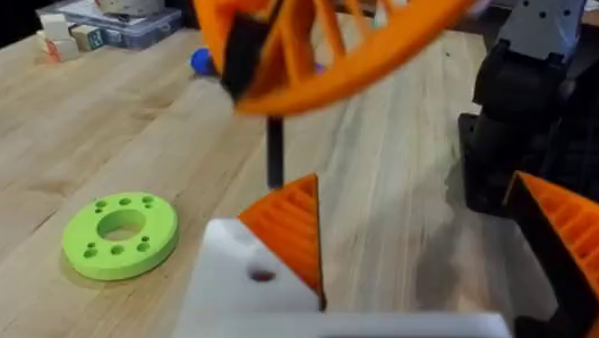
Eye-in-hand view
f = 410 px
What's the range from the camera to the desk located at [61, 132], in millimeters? About 489 millimeters.
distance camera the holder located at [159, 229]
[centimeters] About 35 centimeters.
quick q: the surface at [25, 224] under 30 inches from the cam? Yep.
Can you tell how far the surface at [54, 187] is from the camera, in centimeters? About 41 centimeters.
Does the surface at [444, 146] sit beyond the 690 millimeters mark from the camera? Nope.
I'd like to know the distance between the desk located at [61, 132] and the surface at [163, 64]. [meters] About 0.21 meters.
